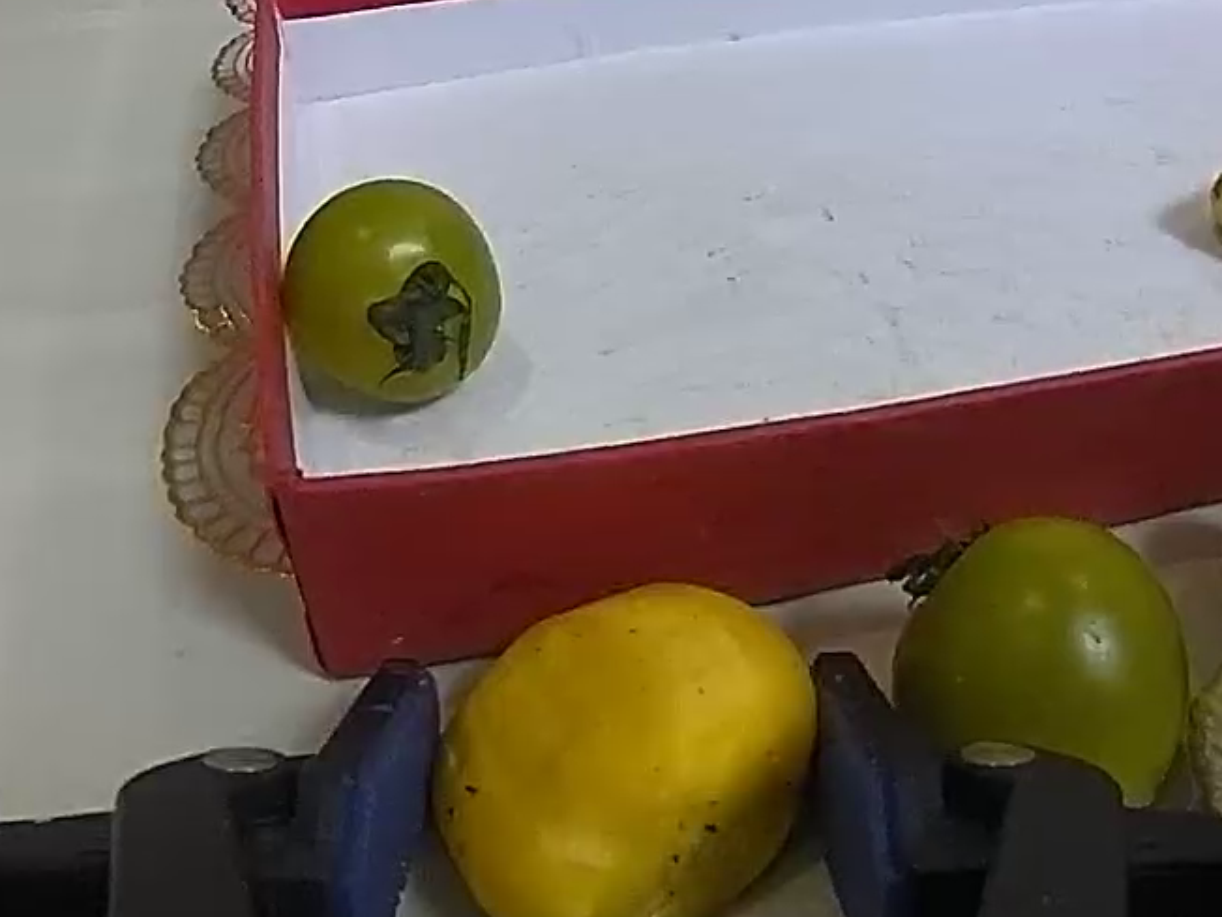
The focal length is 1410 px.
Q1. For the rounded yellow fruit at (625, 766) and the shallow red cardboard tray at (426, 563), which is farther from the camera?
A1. shallow red cardboard tray

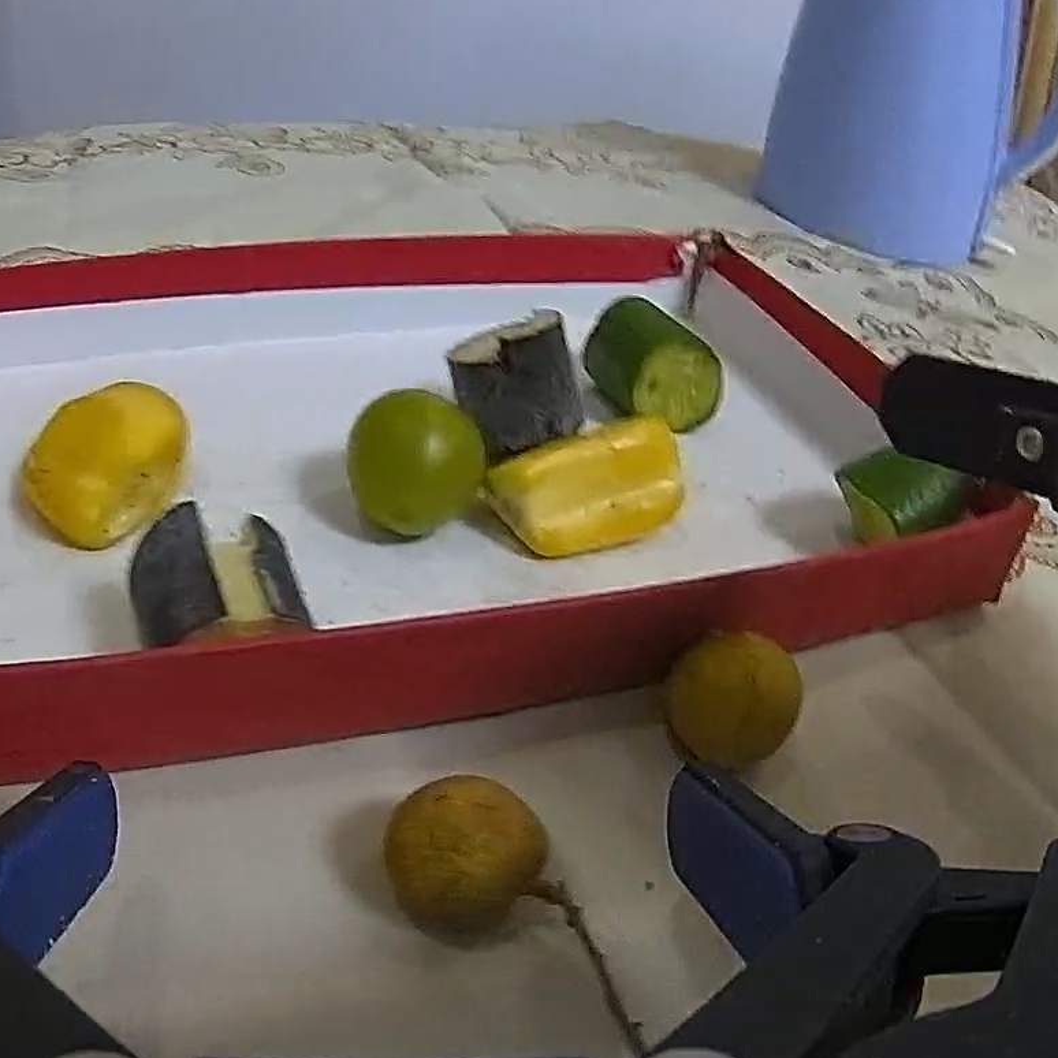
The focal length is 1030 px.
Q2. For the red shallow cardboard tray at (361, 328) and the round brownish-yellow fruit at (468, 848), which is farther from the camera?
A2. red shallow cardboard tray

